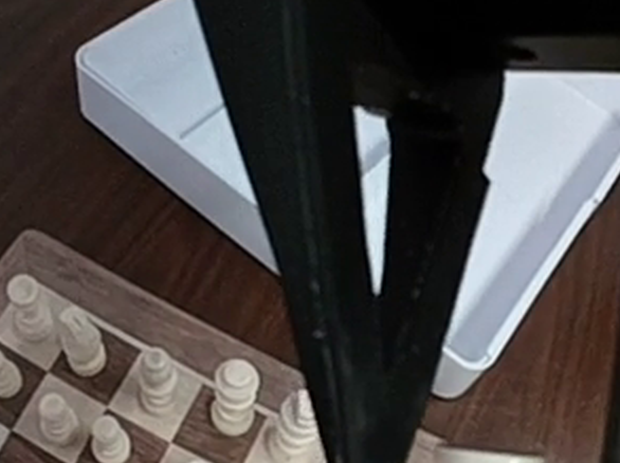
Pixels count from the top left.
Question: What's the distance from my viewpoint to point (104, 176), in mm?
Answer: 378 mm

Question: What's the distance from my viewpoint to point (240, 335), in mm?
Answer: 340 mm

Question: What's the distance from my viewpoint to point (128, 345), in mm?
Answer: 302 mm

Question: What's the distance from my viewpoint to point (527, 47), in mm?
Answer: 119 mm

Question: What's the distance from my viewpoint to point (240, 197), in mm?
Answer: 338 mm

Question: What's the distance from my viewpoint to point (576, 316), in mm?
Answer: 376 mm

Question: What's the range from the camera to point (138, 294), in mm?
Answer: 316 mm

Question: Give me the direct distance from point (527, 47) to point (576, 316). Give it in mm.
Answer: 291 mm

